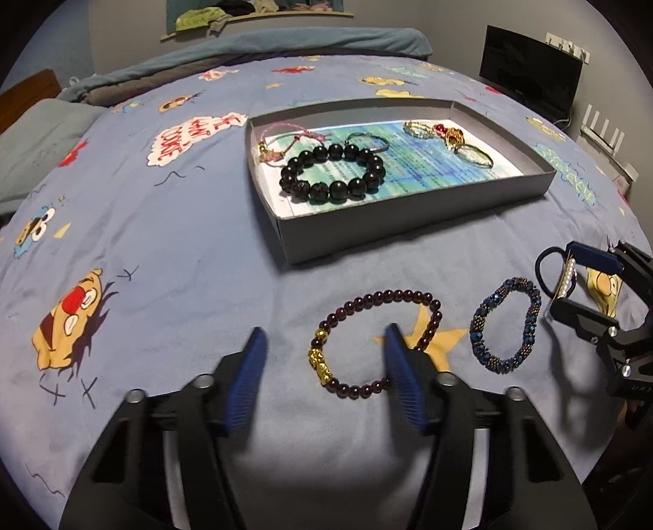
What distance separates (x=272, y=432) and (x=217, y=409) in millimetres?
40

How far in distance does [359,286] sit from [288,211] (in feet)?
0.26

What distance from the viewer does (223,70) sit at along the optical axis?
63.6 centimetres

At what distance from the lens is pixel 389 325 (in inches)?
4.68

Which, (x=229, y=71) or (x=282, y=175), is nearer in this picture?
(x=282, y=175)

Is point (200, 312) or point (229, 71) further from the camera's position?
point (229, 71)

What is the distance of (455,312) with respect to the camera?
5.04 inches

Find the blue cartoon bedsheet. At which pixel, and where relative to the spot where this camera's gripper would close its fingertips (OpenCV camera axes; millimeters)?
[171,245], offset (-116, -53, 31)

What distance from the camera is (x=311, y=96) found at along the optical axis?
354mm

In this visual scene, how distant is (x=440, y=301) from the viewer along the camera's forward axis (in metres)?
0.13

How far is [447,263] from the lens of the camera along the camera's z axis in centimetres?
14.5

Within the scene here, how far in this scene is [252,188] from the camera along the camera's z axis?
198 mm

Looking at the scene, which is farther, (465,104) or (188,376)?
(465,104)

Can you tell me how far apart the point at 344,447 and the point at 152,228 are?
209 millimetres

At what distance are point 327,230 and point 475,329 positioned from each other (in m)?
0.10

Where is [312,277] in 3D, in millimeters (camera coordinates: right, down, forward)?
(-8, 5, 142)

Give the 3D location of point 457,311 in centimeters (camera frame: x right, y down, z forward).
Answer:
(7.5, 2.4, 12.8)

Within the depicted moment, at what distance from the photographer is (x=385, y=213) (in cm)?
13.8
